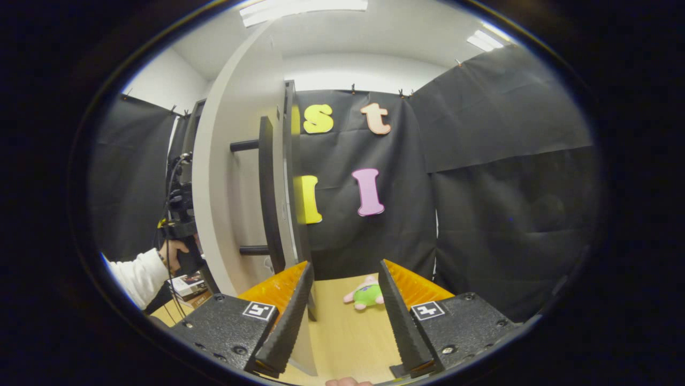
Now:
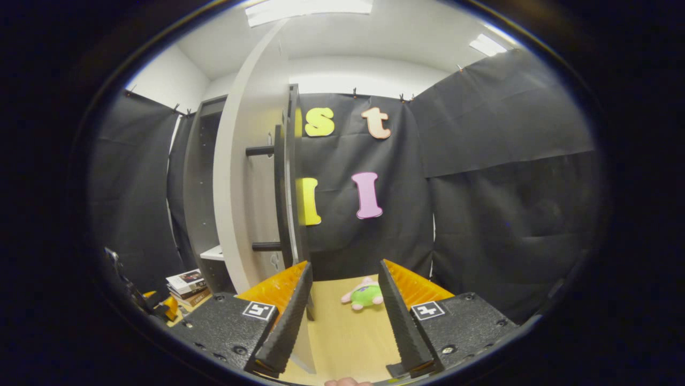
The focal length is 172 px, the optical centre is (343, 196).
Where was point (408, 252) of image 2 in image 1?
[411, 249]
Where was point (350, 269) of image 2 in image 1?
[353, 267]
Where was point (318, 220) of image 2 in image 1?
[318, 218]
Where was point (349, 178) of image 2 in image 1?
[350, 175]
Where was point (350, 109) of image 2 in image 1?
[349, 105]
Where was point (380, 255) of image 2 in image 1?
[382, 253]
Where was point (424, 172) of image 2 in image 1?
[426, 167]
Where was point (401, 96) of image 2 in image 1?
[400, 92]
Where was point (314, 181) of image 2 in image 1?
[314, 179]
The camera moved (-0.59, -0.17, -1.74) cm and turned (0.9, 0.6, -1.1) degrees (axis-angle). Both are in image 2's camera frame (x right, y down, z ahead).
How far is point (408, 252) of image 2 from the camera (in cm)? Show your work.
Same point in image 1: (411, 249)
Lens distortion: too large to triangulate
Estimated depth ≈ 106.5 cm
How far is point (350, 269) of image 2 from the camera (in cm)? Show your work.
Same point in image 1: (353, 267)
Lens distortion: too large to triangulate
Estimated depth ≈ 103.5 cm
